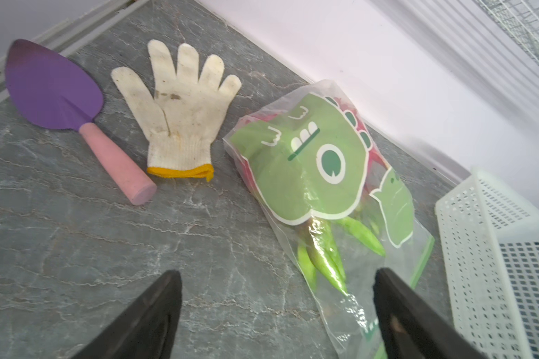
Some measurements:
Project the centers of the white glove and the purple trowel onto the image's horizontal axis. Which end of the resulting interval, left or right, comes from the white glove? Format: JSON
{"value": "right"}

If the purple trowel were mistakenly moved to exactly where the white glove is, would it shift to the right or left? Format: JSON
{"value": "right"}

